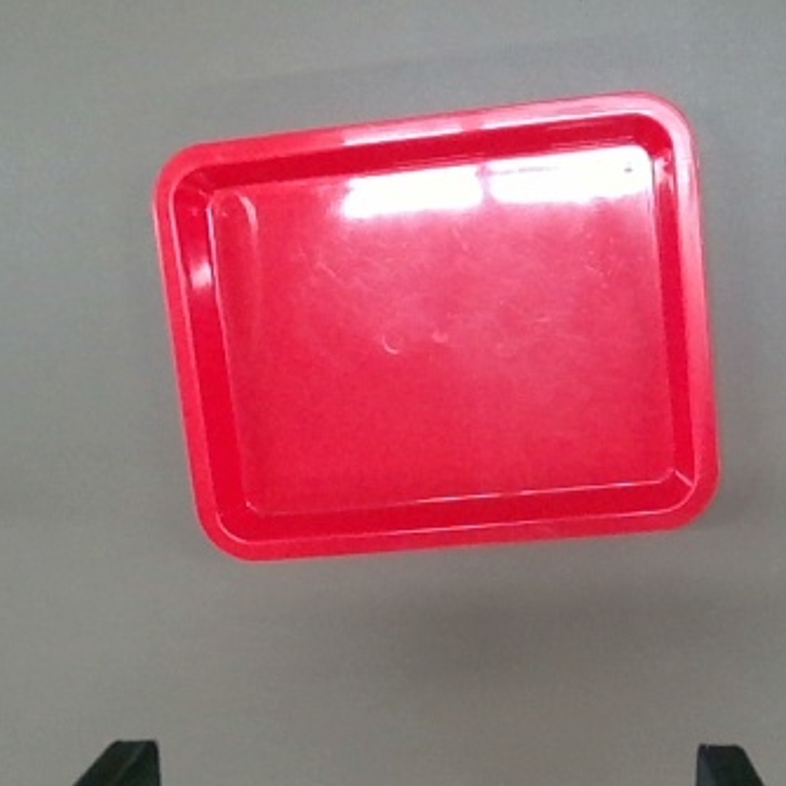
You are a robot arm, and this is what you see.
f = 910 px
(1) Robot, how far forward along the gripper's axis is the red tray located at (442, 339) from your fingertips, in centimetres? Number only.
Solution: 43.2
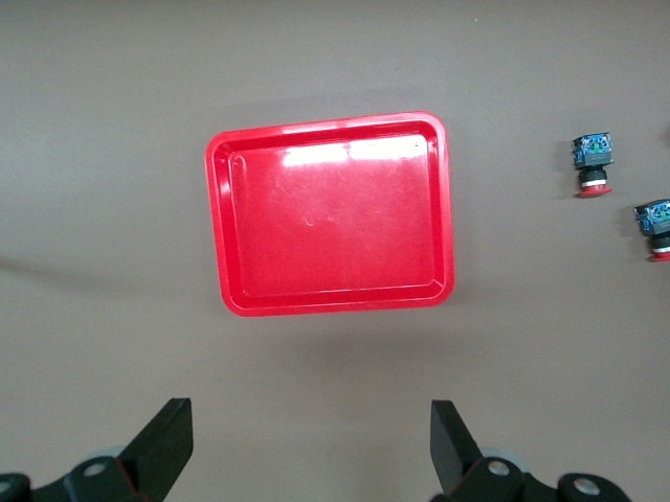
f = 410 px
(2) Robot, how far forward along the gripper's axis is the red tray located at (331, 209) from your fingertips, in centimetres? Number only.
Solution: 43.1
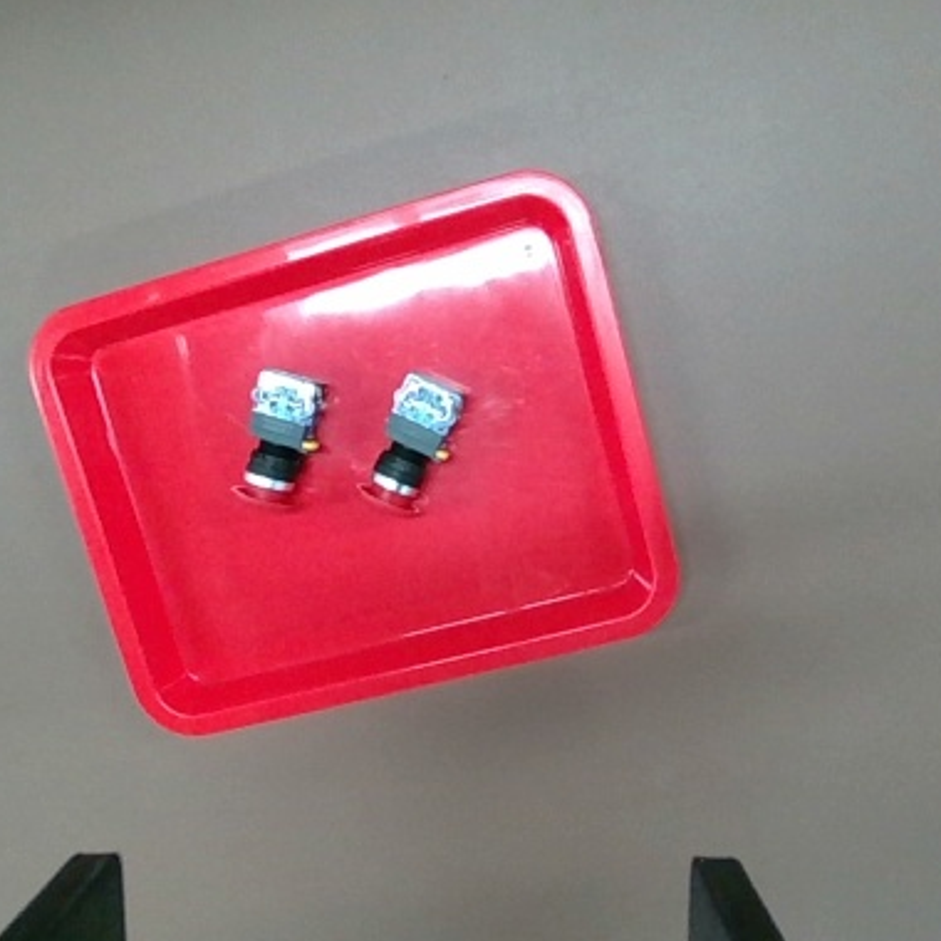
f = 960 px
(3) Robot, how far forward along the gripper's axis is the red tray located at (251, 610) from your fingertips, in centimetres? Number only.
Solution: 43.0
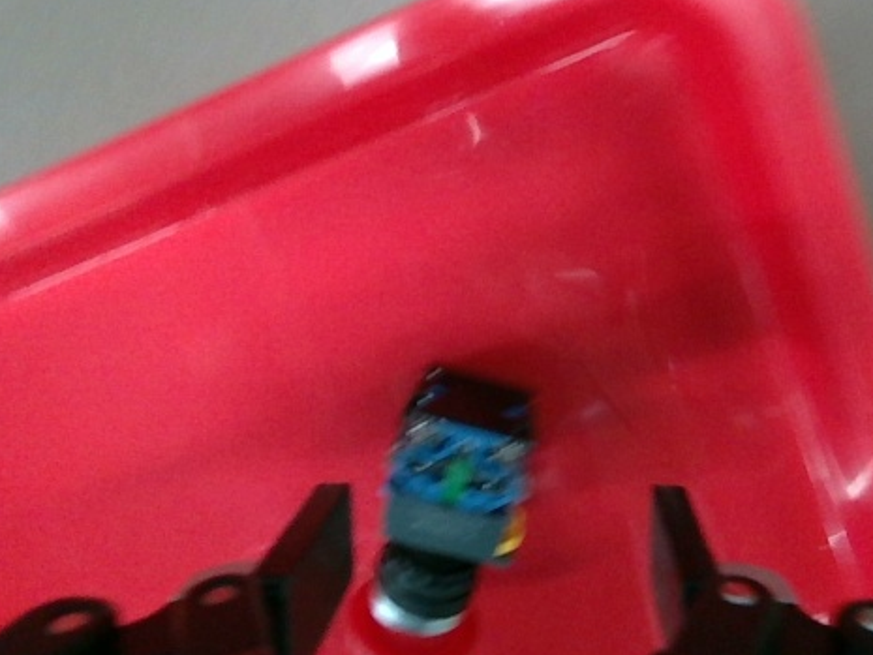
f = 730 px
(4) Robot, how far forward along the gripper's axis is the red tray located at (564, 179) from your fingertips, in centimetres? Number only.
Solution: 3.3
